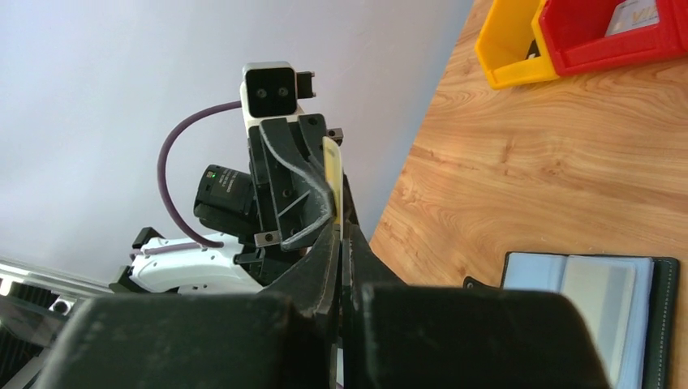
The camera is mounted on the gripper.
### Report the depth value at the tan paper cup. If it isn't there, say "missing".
missing

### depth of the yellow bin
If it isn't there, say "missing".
Around 18.8in.

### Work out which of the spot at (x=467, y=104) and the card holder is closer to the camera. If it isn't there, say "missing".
The card holder.

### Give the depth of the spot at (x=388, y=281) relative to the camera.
Around 3.3in.

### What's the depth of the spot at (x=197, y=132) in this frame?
Around 29.3in.

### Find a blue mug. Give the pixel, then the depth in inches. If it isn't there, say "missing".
missing

